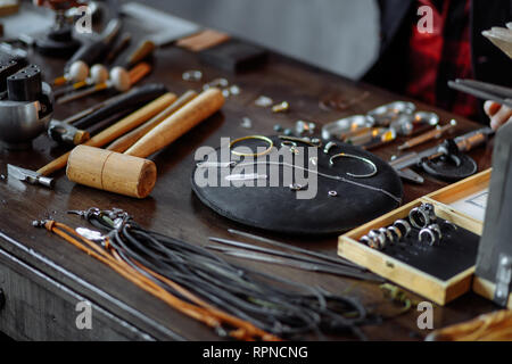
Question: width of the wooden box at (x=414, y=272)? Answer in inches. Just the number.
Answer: 5.2

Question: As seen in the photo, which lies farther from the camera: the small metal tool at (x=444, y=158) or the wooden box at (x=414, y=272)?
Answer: small metal tool

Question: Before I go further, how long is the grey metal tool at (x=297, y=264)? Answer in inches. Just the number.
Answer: 7.4

